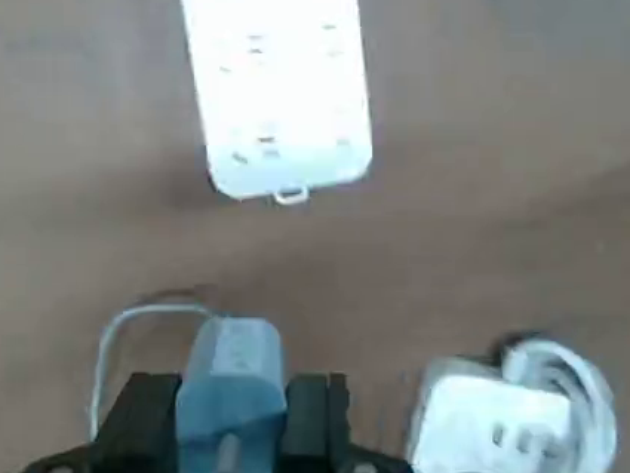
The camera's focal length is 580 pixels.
How far away does the spot at pixel <620, 350> sit from the point where this was shot in centimetres? Just the number.
Answer:
37.0
Does the Apple phone charger seen at <240, 372> lie beyond 5.7cm of the camera? Answer yes or no.
Answer:
yes
Find the depth of the spot at pixel <125, 278>. Report lengths in centimetres. Just the number.
Answer:
29.6
Is distance camera to the spot at pixel <236, 444> smaller than 20cm? Answer yes or no.
Answer:
yes
the camera and the spot at pixel <510, 304> more than 48cm apart? Answer yes or no.
Answer:
no
The spot at pixel <162, 393> — depth in centimetres? Just the number.
Answer:
12.8
Find the depth of the spot at pixel <242, 343>. Report lengths in centimetres. Just the number.
Answer:
14.7
Estimate how far the Apple phone charger seen at <240, 372> lies from the spot at pixel <125, 278> in the physical scene. Report lengths in centimetres. Just the number.
Answer:
18.7
